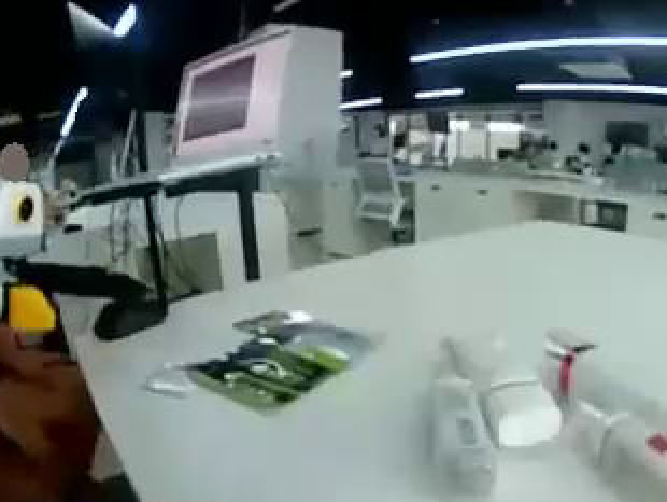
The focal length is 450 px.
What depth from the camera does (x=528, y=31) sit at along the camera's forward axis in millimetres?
4308

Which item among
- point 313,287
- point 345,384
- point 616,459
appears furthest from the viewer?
point 313,287

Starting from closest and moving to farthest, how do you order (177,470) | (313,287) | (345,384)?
(177,470), (345,384), (313,287)

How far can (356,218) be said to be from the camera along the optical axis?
4.12 metres

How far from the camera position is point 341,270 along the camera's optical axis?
71.4cm

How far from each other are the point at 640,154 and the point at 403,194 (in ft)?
9.30

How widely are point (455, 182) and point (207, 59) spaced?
2.46 m

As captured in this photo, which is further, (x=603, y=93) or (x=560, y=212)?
(x=603, y=93)

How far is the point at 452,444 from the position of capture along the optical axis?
21.4 centimetres

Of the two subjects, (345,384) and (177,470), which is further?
(345,384)

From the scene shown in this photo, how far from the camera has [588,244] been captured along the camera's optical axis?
85.2cm

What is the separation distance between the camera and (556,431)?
233 millimetres

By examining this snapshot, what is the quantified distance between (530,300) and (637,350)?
17.3 centimetres

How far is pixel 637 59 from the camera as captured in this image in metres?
3.98

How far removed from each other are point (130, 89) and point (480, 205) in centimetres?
231.5

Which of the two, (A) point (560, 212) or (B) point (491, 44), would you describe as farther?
(B) point (491, 44)

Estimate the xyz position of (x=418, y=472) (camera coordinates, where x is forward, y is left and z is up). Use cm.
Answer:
(23.0, -4.5, -12.5)

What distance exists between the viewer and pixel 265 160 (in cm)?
77.7

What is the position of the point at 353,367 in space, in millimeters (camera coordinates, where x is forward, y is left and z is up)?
(375, -16, -98)

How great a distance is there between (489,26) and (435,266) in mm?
4901

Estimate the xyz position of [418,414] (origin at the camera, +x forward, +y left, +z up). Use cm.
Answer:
(29.2, -5.6, -11.2)

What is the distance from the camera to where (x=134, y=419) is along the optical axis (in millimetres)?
314

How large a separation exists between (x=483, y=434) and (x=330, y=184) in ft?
13.62
